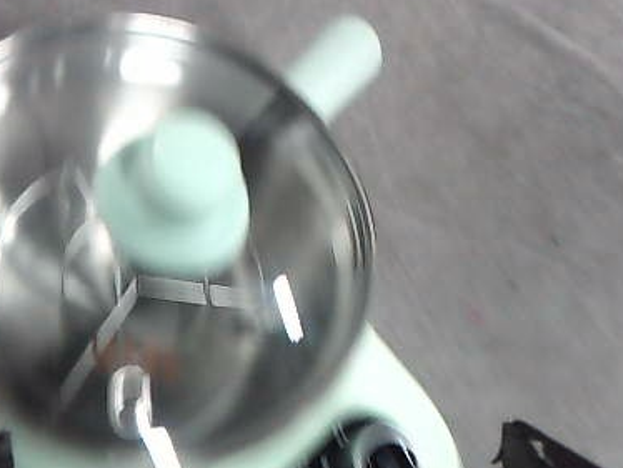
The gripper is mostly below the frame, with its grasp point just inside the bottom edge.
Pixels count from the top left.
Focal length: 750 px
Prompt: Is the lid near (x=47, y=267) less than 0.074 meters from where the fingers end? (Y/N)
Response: N

